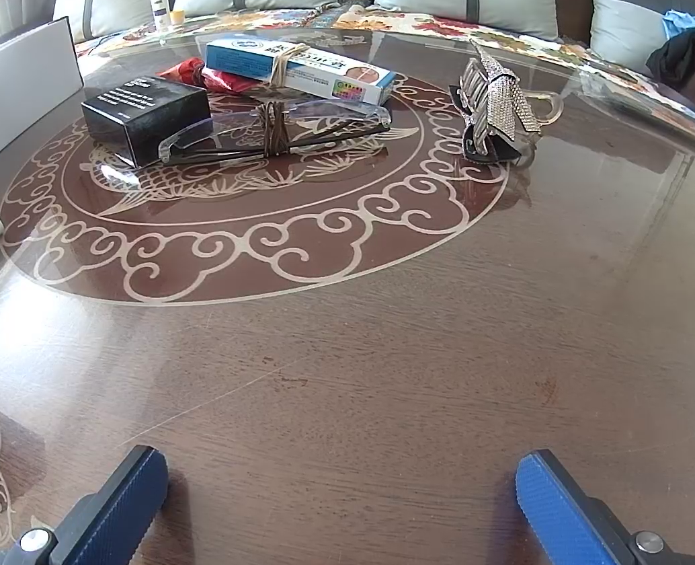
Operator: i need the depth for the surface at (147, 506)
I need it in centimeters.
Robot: 8.7 centimeters
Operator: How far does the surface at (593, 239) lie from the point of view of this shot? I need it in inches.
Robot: 7.5 inches
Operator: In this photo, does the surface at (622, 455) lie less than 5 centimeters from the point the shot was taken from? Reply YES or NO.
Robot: NO
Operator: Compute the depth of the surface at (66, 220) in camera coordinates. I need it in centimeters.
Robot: 19.7 centimeters
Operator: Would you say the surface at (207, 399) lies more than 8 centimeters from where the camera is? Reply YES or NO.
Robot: YES
